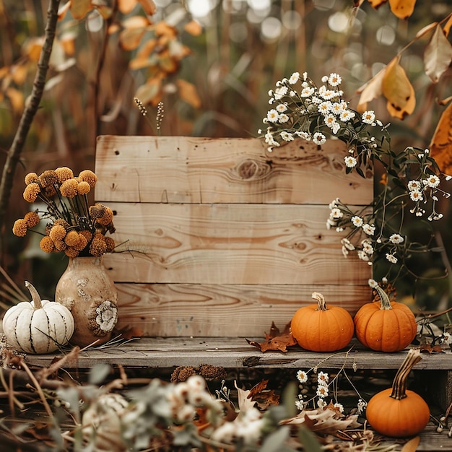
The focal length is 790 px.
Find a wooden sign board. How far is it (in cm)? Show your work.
Position in the image: (225, 233)
Endpoints: (115, 224), (370, 268)
Apparent size = √((370 - 115)² + (268 - 224)²) = 259 px
Real size ≈ 41.1 cm
Distance = focal length · real size / apparent size = 790 · 41.1 / 259 = 125.4 cm
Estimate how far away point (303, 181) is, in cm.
125.7
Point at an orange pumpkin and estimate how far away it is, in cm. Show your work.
Position in the image: (399, 405)
Endpoints: (390, 435), (414, 349)
Apparent size = √((414 - 390)² + (435 - 349)²) = 89 px
Real size ≈ 12.1 cm
Distance = focal length · real size / apparent size = 790 · 12.1 / 89 = 107.4 cm
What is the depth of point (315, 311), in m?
1.16
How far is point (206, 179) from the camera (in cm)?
125.3
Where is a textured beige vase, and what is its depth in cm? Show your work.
Position in the image: (89, 300)
Endpoints: (80, 257), (97, 344)
Apparent size = √((97 - 80)² + (344 - 257)²) = 89 px
Real size ≈ 13.0 cm
Distance = focal length · real size / apparent size = 790 · 13.0 / 89 = 115.4 cm
